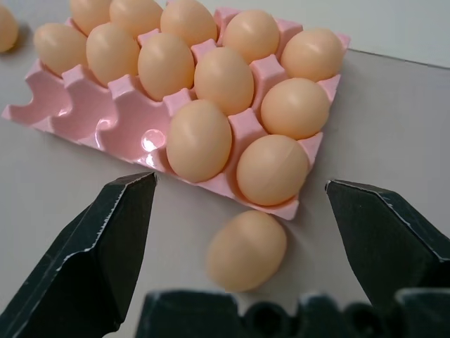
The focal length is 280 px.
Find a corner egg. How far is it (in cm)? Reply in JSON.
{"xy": [246, 249], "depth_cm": 14.7}
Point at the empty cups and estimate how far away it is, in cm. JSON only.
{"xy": [85, 113], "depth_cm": 21.6}
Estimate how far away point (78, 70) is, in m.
0.209
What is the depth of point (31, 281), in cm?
5.2
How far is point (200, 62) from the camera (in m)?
0.181
